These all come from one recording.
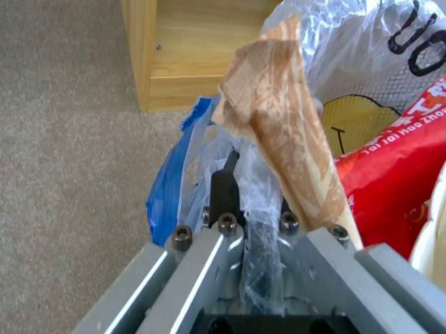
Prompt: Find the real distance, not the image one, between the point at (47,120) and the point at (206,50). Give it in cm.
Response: About 37.0 cm

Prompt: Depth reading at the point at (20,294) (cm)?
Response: About 35.2 cm

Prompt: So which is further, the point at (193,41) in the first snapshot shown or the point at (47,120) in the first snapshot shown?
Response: The point at (193,41) in the first snapshot shown

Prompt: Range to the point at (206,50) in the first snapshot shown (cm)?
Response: About 56.1 cm

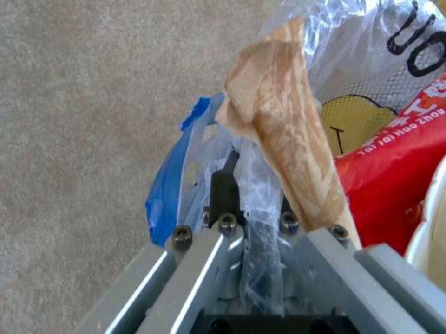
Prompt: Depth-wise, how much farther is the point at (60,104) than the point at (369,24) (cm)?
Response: About 20.6 cm

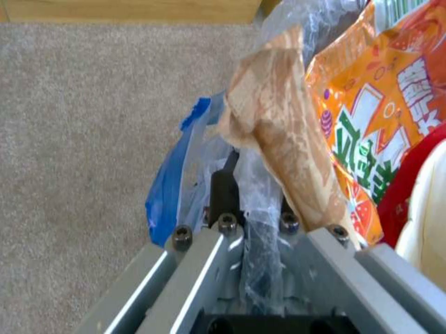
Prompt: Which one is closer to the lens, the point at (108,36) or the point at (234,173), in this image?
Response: The point at (234,173)

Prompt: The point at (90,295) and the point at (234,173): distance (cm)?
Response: About 34.2 cm

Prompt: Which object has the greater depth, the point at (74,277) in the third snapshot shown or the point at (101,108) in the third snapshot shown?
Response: The point at (101,108) in the third snapshot shown

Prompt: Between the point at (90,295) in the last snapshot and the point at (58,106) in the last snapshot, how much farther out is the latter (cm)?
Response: About 5.4 cm

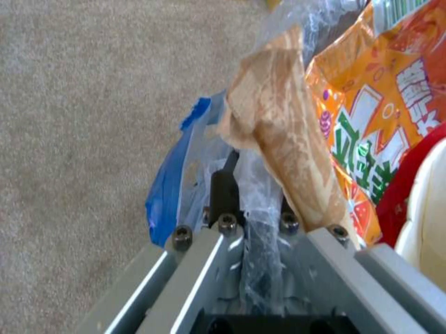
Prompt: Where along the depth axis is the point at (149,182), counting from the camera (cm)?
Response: About 40.5 cm

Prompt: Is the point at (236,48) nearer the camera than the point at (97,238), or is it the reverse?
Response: The point at (97,238)

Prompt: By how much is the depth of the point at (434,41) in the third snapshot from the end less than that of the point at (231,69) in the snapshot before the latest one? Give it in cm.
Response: 43.2 cm

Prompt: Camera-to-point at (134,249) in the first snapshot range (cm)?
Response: About 42.9 cm

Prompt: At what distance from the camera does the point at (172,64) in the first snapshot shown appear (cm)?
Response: About 51.8 cm

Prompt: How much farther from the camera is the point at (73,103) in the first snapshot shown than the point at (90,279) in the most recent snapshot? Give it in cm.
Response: 16.4 cm

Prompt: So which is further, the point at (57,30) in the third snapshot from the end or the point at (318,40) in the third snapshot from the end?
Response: The point at (57,30) in the third snapshot from the end

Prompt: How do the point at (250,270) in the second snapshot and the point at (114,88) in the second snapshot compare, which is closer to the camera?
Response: The point at (250,270) in the second snapshot

